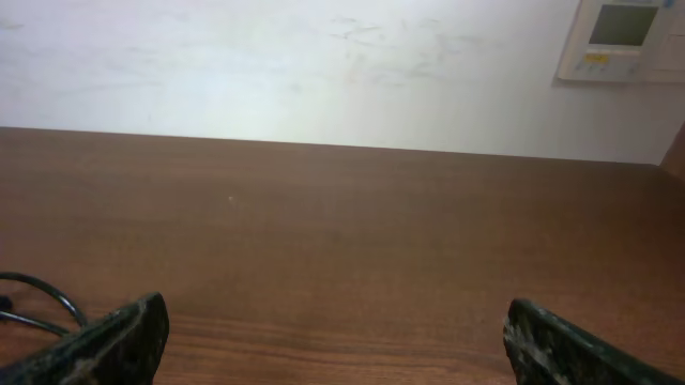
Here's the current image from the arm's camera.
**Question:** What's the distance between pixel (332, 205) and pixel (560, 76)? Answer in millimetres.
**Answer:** 426

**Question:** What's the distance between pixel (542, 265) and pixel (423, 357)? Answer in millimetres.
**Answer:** 190

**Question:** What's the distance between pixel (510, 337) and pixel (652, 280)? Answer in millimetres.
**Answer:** 389

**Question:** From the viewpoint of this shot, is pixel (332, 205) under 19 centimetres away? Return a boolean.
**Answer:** False

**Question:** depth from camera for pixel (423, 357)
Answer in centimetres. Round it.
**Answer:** 27

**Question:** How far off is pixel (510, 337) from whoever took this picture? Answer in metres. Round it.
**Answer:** 0.09

